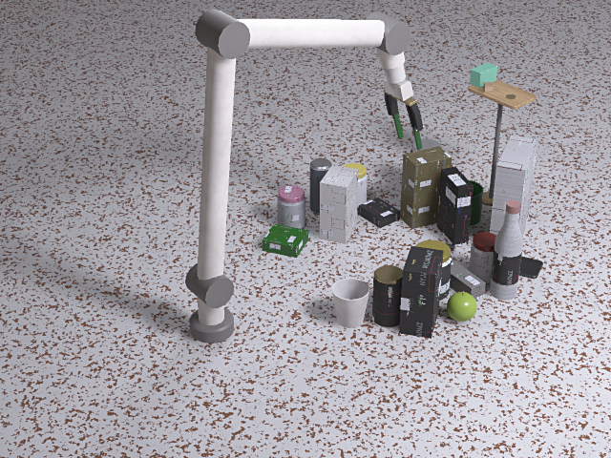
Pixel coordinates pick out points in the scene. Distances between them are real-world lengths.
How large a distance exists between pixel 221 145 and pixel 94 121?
3.797 feet

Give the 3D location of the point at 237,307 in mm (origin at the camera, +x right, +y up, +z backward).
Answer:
(-149, -172, -2414)

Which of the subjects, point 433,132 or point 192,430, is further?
point 433,132

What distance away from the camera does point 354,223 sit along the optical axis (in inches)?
105.18

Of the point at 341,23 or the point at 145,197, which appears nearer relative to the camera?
the point at 341,23

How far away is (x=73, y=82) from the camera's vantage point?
3380 mm

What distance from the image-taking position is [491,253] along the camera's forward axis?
2.439m

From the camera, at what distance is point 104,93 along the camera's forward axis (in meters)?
3.312

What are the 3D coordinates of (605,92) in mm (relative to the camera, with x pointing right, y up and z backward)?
(900, 411, -3317)

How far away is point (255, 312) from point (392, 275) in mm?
317

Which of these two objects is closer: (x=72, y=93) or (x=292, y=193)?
(x=292, y=193)

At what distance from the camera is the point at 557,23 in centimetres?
376.9

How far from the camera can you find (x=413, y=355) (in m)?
2.276

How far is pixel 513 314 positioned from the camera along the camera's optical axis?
7.848 feet

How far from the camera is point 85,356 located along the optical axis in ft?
7.463

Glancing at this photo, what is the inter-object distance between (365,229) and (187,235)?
42.8cm

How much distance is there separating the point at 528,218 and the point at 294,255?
59.7 cm
